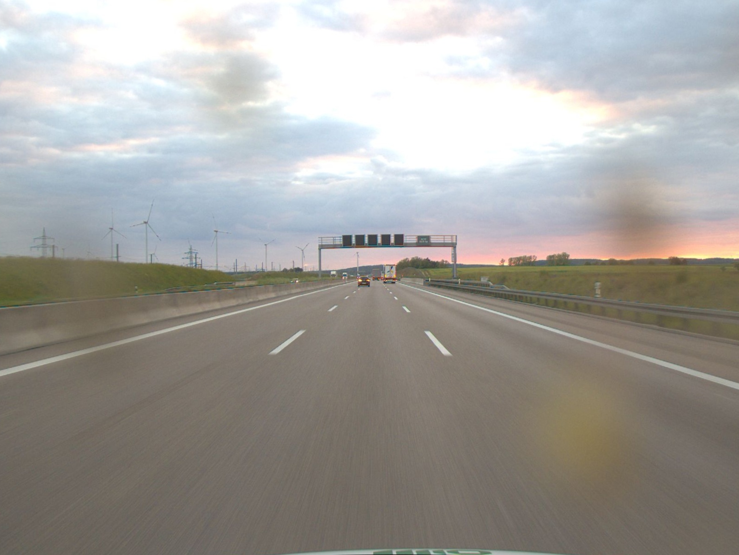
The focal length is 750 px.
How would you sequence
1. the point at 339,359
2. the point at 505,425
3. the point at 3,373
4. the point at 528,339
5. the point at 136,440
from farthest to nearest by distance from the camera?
the point at 528,339 → the point at 339,359 → the point at 3,373 → the point at 505,425 → the point at 136,440

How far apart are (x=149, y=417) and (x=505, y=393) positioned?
14.8ft

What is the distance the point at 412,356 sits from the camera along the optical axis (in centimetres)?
1417

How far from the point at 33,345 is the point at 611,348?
12.0 m

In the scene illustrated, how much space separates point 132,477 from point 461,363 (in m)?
8.30

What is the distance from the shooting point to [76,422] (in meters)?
7.73

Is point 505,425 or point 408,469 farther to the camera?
point 505,425

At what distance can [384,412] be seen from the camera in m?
8.42

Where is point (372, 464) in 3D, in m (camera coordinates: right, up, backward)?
(0.02, -1.45, -6.06)

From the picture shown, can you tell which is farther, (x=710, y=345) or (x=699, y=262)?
(x=699, y=262)

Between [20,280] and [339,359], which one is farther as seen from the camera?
[20,280]

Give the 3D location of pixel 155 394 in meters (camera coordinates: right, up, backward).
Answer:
(-2.74, -1.42, -9.66)

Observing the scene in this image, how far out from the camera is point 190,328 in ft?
69.8

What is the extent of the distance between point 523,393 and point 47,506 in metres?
6.40

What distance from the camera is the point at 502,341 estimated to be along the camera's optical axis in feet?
58.4

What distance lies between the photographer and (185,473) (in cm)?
581

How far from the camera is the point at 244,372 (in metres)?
11.8

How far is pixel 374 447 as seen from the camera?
667 cm

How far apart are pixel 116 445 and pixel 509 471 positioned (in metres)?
3.47

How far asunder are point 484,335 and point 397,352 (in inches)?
197

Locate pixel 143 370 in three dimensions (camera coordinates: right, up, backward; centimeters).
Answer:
(-358, -140, -1196)

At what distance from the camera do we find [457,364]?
515 inches

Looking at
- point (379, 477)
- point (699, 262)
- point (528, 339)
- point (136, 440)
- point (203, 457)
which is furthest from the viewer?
point (699, 262)
